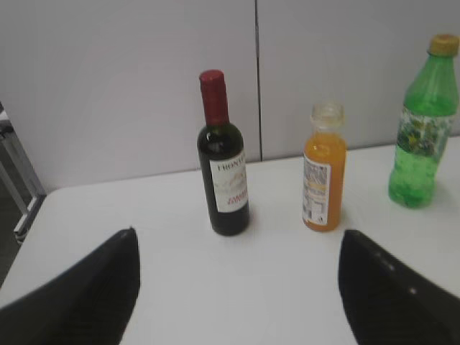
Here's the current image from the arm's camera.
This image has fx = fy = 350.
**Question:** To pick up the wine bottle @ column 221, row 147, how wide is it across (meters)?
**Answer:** 0.055 m

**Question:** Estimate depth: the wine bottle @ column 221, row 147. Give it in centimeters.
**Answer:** 42.2 cm

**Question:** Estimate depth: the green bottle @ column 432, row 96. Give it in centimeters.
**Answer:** 42.8 cm

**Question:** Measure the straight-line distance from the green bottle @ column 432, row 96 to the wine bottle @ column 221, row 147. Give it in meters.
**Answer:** 0.261 m

